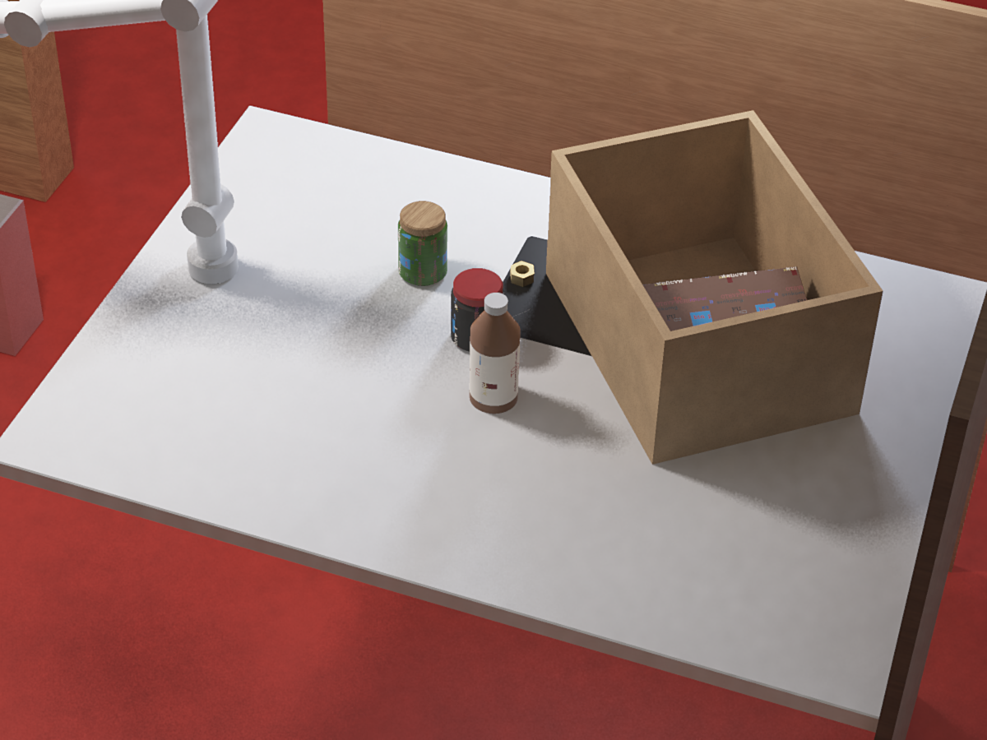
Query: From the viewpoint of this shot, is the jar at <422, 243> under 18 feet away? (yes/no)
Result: yes
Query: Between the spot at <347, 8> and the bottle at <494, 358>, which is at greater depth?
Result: the spot at <347, 8>
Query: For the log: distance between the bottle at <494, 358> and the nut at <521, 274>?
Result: 0.9 feet
